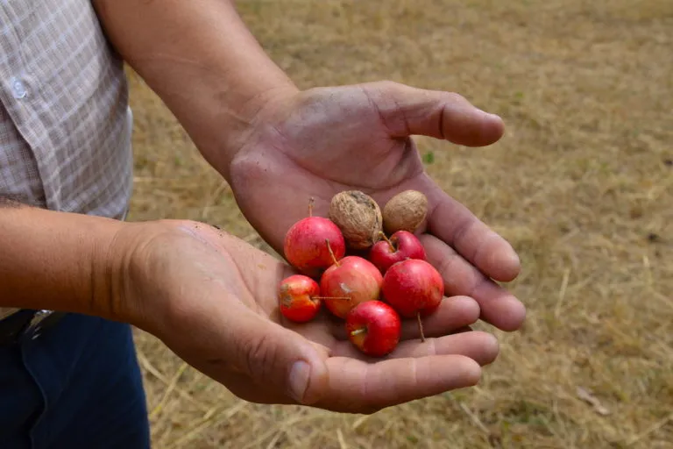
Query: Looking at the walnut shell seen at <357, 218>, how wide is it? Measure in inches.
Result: The real-world width of the walnut shell seen at <357, 218> is close to 1.3 inches.
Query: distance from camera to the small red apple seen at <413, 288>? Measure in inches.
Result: The small red apple seen at <413, 288> appears at a camera distance of 21.6 inches.
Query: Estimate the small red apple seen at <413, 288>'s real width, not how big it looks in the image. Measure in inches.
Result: For the small red apple seen at <413, 288>, the width is 1.2 inches.
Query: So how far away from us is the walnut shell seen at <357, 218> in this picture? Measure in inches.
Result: Looking through the camera, the walnut shell seen at <357, 218> is about 23.6 inches away.
